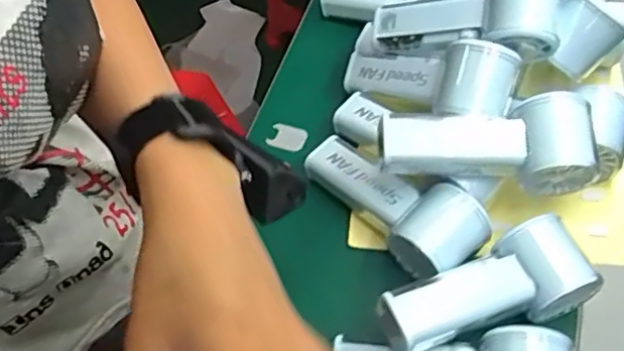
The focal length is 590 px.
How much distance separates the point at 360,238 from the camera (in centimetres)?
46.8

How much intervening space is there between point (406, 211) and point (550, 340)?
135mm

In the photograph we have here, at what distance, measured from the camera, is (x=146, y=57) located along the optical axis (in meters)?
0.31

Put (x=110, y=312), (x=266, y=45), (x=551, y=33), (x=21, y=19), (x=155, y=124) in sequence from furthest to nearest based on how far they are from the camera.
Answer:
(x=266, y=45) → (x=110, y=312) → (x=551, y=33) → (x=155, y=124) → (x=21, y=19)

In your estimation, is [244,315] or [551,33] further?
[551,33]

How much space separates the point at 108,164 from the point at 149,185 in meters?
0.19

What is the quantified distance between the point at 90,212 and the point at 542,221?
326 mm

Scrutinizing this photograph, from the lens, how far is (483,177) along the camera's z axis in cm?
43.3

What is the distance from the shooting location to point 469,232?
420mm

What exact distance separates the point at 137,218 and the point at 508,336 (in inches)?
11.42

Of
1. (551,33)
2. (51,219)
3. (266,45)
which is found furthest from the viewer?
(266,45)

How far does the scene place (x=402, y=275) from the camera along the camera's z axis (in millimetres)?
447

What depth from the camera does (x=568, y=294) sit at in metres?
0.39

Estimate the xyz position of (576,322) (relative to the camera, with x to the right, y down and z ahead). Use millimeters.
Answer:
(191, 106, 411)

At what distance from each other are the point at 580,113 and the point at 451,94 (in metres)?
0.10

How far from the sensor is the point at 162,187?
25.0cm

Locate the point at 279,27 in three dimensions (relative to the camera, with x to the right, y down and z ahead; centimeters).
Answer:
(-8.1, -37.8, 153.1)

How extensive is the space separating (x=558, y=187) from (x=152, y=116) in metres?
0.30

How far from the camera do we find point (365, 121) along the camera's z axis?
1.644ft

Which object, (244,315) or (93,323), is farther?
(93,323)

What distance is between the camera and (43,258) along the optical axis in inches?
15.14

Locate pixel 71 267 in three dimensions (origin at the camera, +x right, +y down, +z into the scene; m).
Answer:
(-0.166, 0.064, 0.407)

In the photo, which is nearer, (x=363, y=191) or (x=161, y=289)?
(x=161, y=289)
